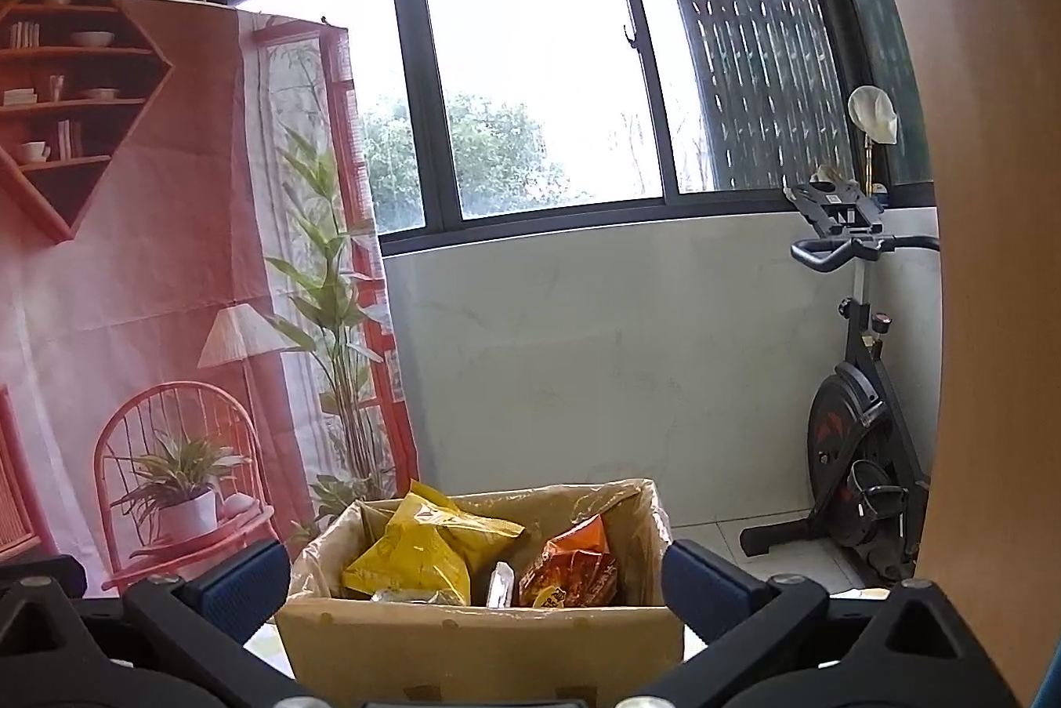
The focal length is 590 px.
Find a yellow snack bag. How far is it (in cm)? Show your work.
Position in the image: (430, 546)
Opposite edges: (387, 523), (470, 583)
Span in the image = √((470 - 387)² + (583 - 523)²) = 102 px
True span ≈ 9.1 cm
Distance = focal length × true span / span in the image = 590 × 9.1 / 102 = 52.6 cm
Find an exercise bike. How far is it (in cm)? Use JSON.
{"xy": [870, 483], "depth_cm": 94.8}
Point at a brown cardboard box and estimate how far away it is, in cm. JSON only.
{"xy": [352, 653], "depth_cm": 39.5}
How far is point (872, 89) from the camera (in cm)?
130.2
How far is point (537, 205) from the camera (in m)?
1.810
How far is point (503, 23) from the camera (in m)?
1.665
